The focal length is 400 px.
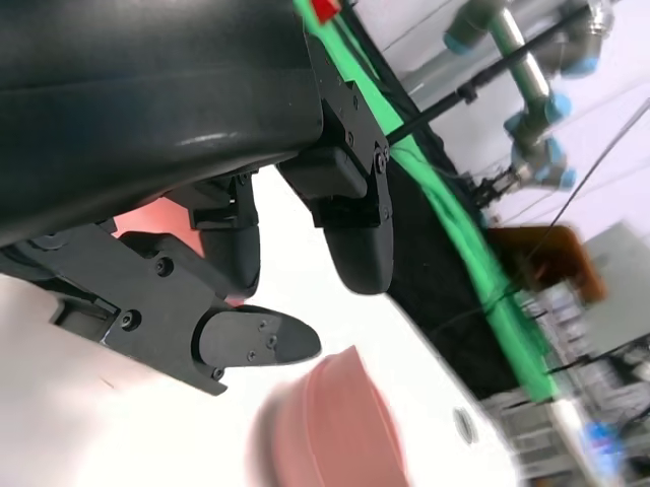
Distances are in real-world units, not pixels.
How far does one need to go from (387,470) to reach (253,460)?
98 mm

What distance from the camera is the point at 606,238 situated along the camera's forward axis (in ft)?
5.143

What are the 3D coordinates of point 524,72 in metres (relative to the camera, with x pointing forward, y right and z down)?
(1.243, 0.604, -0.535)

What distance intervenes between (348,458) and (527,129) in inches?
53.63

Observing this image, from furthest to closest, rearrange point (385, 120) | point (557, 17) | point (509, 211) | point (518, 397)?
1. point (509, 211)
2. point (557, 17)
3. point (518, 397)
4. point (385, 120)

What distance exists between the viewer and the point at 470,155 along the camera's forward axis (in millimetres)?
2026

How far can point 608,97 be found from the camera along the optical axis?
2.286 meters

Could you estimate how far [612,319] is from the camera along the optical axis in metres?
1.296

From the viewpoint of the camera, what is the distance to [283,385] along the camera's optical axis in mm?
323

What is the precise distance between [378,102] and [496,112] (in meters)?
1.276

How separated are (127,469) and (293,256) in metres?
0.281

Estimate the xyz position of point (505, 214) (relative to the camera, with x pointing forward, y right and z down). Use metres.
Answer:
(2.204, 0.959, -0.161)

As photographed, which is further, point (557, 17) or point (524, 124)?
point (557, 17)

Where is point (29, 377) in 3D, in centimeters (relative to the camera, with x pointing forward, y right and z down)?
(17.8, -13.4, 6.0)

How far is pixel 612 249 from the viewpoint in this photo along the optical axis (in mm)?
1510

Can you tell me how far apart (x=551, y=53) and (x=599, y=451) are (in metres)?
1.558

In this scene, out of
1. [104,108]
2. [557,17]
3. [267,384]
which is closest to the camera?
[104,108]

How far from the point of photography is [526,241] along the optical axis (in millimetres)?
1180

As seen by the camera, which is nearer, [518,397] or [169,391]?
[169,391]

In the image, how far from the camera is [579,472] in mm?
1147

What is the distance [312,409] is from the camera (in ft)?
0.786

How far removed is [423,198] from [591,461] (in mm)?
941
